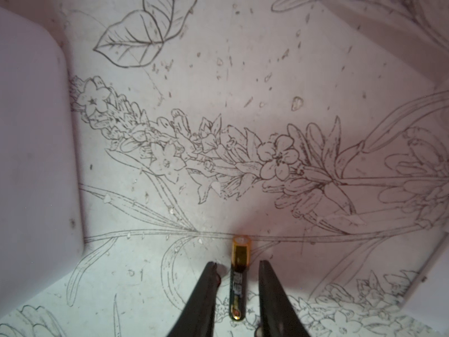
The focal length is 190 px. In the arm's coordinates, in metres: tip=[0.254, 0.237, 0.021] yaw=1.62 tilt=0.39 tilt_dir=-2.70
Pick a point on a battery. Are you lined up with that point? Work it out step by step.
Battery: at (238, 280)
Going straight down, the gripper lands at: (239, 266)
Gap right in the picture ~ 0.001 m
Gap up in the picture ~ -0.007 m
Picture right, in the arm's axes = (cos(yaw), sin(yaw)) = (cos(1.62), sin(1.62)) = (-0.049, 0.999)
Picture up, in the arm's axes = (-sin(yaw), cos(yaw)) = (-0.999, -0.049)
Move = gap right * picture right + gap up * picture up = 0.001 * (-0.049, 0.999) + (-0.007) * (-0.999, -0.049) = (0.007, 0.001) m
Target = tip + move = (0.254, 0.237) + (0.007, 0.001) = (0.261, 0.238) m
Length of the move = sqrt(0.007**2 + 0.001**2) = 0.007 m
Lined up (within 0.02 m)? 0.007 < 0.02, so yes
